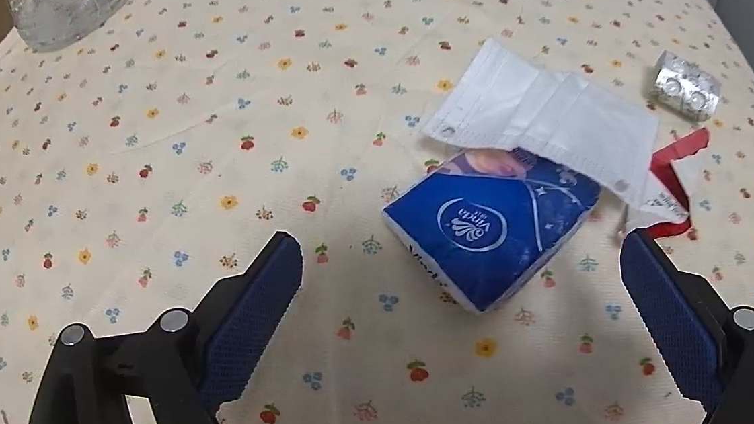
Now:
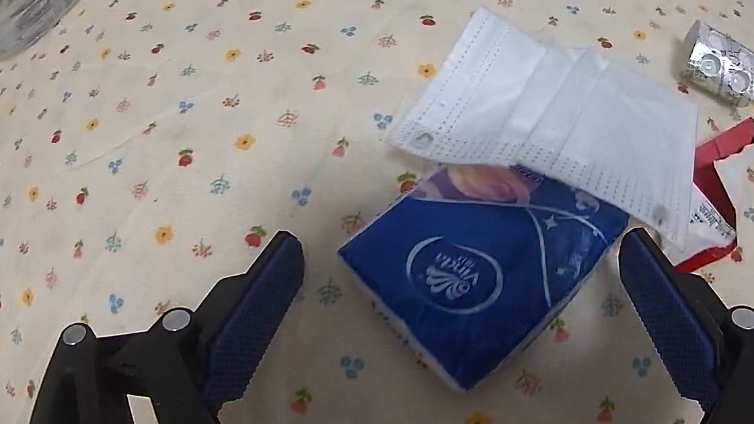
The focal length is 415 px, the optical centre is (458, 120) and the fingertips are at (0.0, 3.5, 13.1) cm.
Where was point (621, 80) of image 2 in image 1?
[597, 96]
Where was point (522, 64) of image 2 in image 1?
[521, 82]
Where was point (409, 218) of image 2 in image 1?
[438, 187]
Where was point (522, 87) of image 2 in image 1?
[520, 98]
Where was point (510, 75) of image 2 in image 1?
[511, 89]
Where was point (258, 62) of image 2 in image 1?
[307, 71]
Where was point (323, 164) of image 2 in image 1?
[366, 151]
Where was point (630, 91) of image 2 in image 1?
[604, 105]
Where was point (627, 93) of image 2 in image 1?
[601, 106]
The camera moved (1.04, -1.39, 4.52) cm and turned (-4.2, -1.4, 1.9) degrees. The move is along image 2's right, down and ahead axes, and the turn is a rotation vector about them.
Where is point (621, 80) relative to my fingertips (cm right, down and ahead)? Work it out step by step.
Same point in image 1: (597, 96)
Lens distortion: small
Corrected for the turn = (597, 96) rotated by (4.2, 1.4, -1.9) degrees = (608, 60)
Shift in y = 60 - 80 = -20 px
Pixels from centre = 60 - 120 = -60 px
Depth = (focal length * move down - pixels from centre * move ahead) / shift = (415 * (-1.39) - (-60) * 4.52) / (-20) = (-576.85 - (-271.2)) / (-20) = -305.65 / (-20) = 15.3 cm
Right of the camera: about 6.4 cm
Down from the camera: about -1.6 cm
From the fingertips = (right, down, depth) - fingertips = (6.4, -1.6, 15.3) - (0.0, 3.5, 13.1) = (6.4, -5.1, 2.2) cm
Is that point where the fingertips would close? no
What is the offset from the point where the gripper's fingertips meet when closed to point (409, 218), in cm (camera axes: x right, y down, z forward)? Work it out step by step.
Same point in image 1: (438, 187)
Lens distortion: small
Corrected for the turn = (438, 187) rotated by (4.2, 1.4, -1.9) degrees = (450, 157)
Shift in y = 157 - 218 = -61 px
Pixels from centre = 157 - 120 = 37 px
Depth = (focal length * move down - pixels from centre * move ahead) / shift = (415 * (-1.39) - 37 * 4.52) / (-61) = (-576.85 - 167.24) / (-61) = -744.09 / (-61) = 12.2 cm
Right of the camera = (x - centre x) * depth / focal length = (409 - 458) * 12.2 / 415 = -1.4 cm
Down from the camera = (y - centre y) * depth / focal length = (218 - 120) * 12.2 / 415 = 2.9 cm
From the fingertips = (right, down, depth) - fingertips = (-1.4, 2.9, 12.2) - (0.0, 3.5, 13.1) = (-1.4, -0.6, -0.9) cm
Is that point where the fingertips would close? yes
